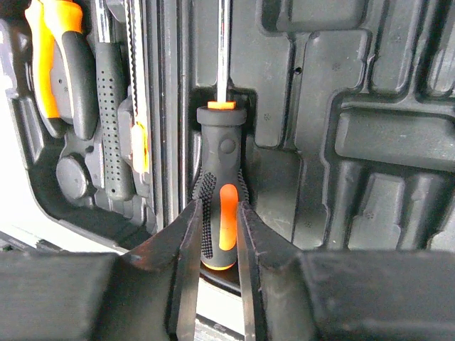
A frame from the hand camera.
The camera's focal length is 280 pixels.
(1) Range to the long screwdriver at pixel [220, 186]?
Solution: approx. 14.3 cm
